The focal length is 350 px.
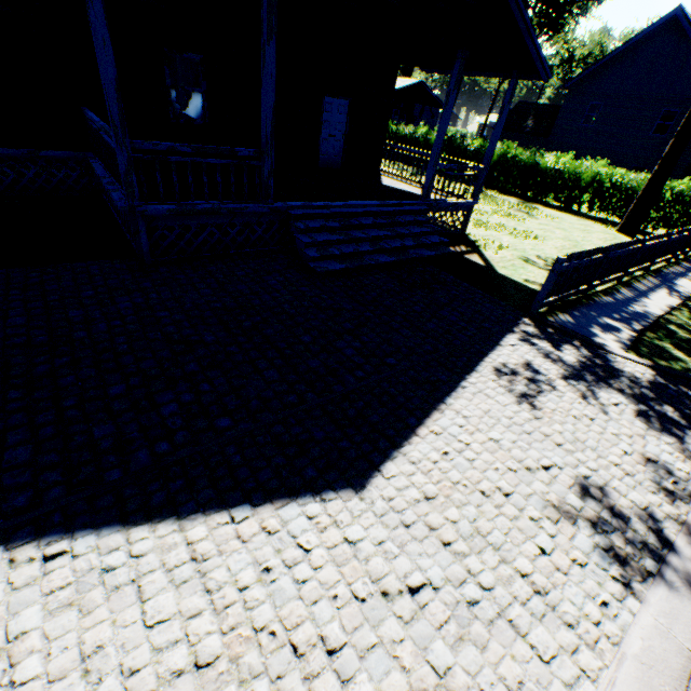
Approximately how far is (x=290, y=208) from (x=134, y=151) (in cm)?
550

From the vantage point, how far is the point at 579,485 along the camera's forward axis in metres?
3.70

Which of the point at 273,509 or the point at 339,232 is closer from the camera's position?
the point at 273,509

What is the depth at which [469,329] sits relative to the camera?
6.31 metres

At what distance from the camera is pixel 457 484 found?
3.47 metres

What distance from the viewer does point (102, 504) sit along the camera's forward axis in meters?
2.88

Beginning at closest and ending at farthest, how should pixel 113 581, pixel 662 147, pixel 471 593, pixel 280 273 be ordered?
pixel 113 581 < pixel 471 593 < pixel 280 273 < pixel 662 147

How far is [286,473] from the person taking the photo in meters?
3.35

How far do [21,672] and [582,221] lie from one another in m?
22.1

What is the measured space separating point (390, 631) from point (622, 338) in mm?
6994

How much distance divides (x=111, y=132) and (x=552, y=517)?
330 inches

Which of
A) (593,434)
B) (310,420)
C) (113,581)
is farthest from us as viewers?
(593,434)

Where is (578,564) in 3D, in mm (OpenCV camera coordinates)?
(2023, 1901, 3004)

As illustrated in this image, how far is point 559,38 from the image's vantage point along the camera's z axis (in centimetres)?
6006

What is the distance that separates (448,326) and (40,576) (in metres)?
5.92

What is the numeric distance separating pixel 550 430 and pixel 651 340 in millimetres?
4460

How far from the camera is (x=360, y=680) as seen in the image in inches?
85.8

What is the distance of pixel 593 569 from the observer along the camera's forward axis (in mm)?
2990

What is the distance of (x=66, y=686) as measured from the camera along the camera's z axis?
1.98 meters

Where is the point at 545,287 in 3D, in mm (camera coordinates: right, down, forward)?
(3897, -1124, 6723)

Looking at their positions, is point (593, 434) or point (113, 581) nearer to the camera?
point (113, 581)

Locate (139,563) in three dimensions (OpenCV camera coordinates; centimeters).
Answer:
(-152, 161, 256)

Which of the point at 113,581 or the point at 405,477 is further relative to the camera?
the point at 405,477
